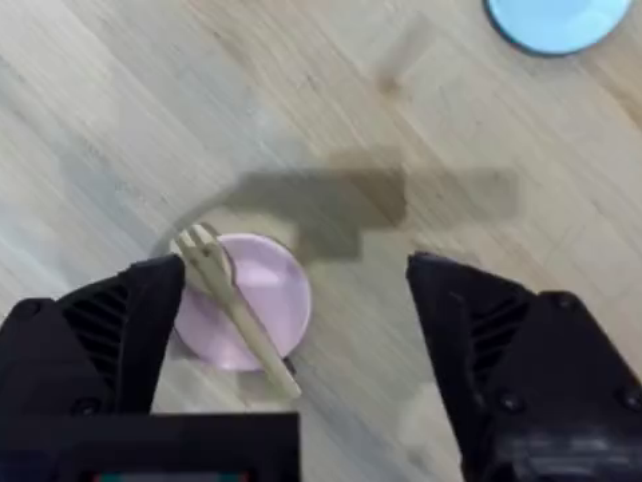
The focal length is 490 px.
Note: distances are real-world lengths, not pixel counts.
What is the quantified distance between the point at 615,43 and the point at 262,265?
23.1 centimetres

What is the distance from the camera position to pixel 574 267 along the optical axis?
0.294 m

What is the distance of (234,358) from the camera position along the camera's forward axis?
0.919ft

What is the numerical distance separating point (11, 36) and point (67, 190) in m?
0.090

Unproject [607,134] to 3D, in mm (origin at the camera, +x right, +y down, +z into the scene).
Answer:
(161, -60, 285)

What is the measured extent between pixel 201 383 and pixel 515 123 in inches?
9.29

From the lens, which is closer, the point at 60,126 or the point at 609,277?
the point at 60,126

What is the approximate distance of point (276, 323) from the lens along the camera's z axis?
28.2cm

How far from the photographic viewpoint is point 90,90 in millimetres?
266

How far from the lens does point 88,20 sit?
0.858 feet

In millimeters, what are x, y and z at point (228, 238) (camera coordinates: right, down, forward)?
(-53, -1, 275)

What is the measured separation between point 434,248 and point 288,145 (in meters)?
0.103

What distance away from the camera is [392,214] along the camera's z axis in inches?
11.18

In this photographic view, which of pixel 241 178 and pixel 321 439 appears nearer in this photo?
pixel 241 178

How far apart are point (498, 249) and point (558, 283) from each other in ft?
0.135

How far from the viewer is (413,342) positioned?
29.4cm

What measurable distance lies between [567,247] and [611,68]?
4.00 inches

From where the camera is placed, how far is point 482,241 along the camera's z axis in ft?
0.947

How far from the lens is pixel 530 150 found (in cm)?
28.3

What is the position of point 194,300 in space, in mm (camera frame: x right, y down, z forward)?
(-73, 34, 277)

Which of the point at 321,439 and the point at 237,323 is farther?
the point at 321,439
